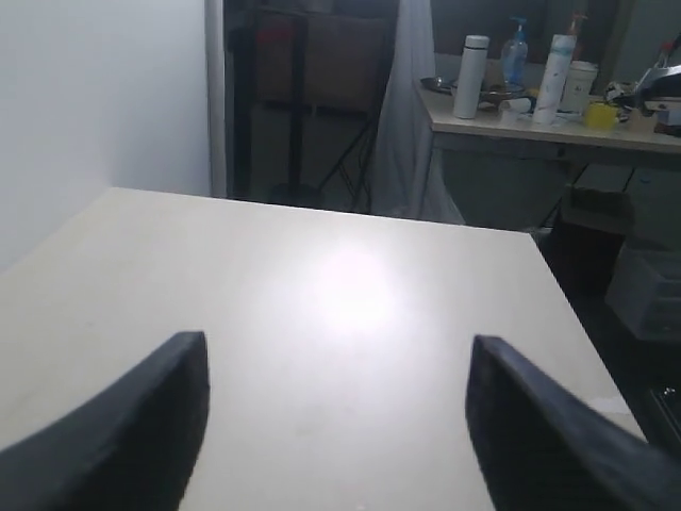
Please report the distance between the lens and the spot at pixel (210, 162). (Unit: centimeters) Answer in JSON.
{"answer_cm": 141}
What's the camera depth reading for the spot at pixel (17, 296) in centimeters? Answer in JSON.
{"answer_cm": 59}
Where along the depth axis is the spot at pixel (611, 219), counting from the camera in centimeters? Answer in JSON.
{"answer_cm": 200}
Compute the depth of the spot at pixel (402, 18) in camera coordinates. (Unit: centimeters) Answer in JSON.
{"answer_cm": 203}
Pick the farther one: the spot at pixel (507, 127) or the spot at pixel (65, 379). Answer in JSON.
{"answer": "spot at pixel (507, 127)"}
